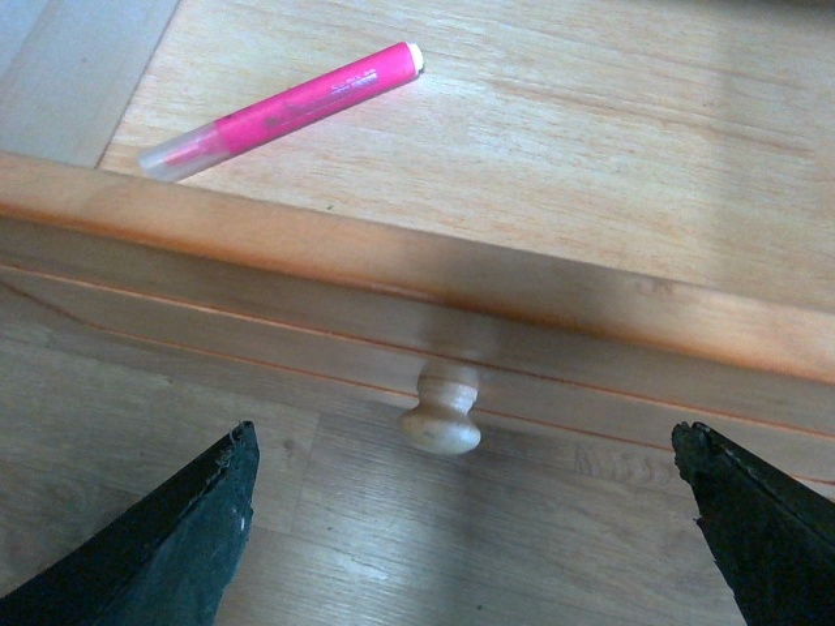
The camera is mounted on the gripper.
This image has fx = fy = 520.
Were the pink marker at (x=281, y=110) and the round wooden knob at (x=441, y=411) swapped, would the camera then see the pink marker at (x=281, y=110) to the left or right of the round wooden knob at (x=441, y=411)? right
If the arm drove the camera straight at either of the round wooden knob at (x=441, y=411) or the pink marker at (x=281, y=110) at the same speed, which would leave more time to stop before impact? the pink marker
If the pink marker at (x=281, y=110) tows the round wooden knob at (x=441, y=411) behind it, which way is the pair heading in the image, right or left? left
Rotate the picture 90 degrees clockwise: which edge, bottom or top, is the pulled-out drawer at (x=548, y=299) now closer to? bottom
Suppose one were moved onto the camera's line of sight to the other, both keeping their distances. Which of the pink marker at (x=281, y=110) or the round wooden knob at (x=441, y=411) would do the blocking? the round wooden knob
